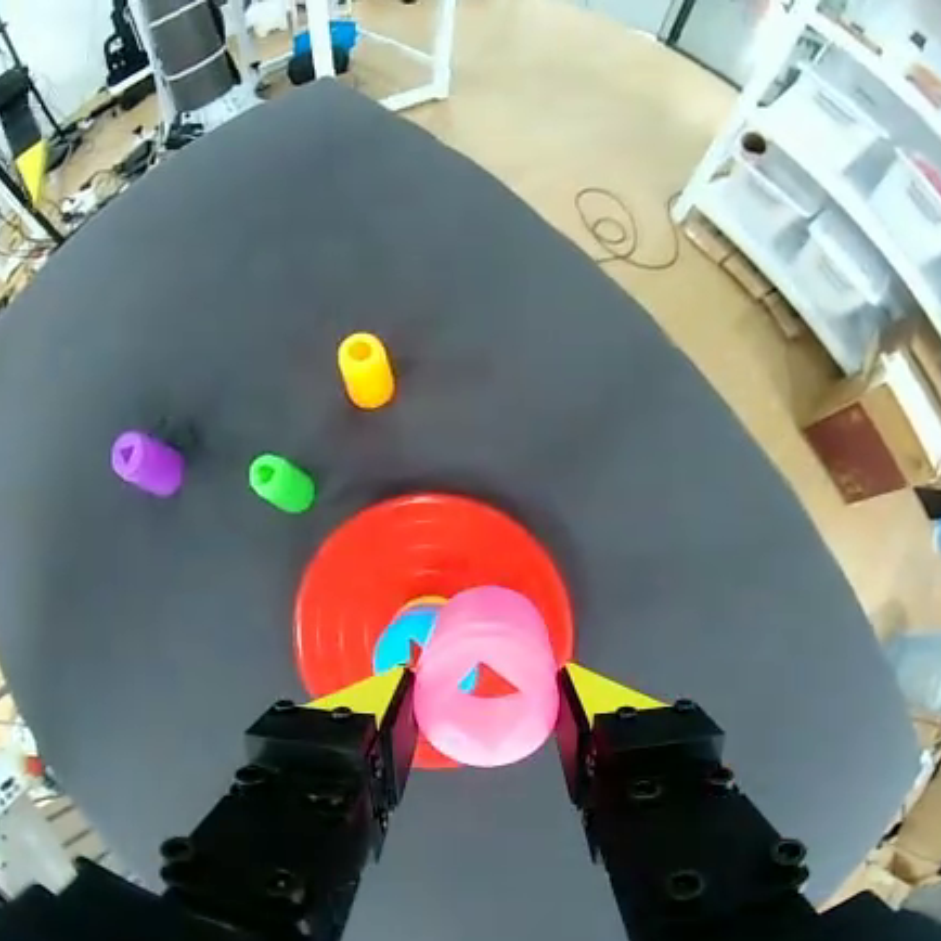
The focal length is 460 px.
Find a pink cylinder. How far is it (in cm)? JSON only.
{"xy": [514, 645], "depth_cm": 11.8}
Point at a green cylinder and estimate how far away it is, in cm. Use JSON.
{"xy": [274, 475], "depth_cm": 23.7}
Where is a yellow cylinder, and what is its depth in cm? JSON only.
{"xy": [365, 367], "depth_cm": 25.7}
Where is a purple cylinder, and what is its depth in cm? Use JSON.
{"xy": [148, 465], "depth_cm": 23.2}
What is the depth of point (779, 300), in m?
1.241
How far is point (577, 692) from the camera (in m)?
0.110
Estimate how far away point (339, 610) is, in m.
0.258
